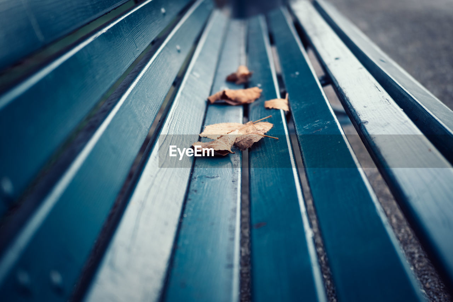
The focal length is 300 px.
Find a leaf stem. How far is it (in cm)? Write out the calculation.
Location: (263, 135)
Opposite edges: (244, 135), (278, 138)
Size in the image = √((278 − 244)² + (138 − 135)²) = 34 px
Physical size ≈ 4.3 cm
Depth = focal length × physical size ÷ size in the image = 300 × 4.3 ÷ 34 = 37.9 cm
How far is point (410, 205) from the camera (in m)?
0.26
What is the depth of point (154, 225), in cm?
27.6
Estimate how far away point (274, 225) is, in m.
0.28
